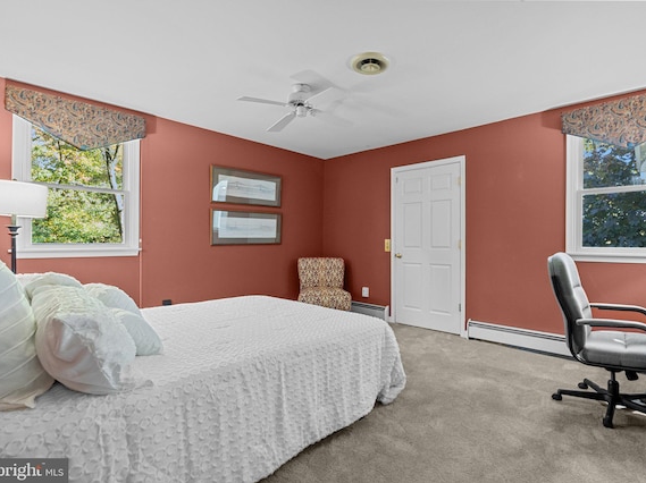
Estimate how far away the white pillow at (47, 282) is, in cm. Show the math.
Opposite edges: (26, 294), (79, 281)
Real size ≈ 24.2 cm
Apparent size = √((79 - 26)² + (294 - 281)²) = 55 px
Focal length ≈ 350 px
Distance from the camera = focal length · real size / apparent size = 350 · 24.2 / 55 = 154.0 cm
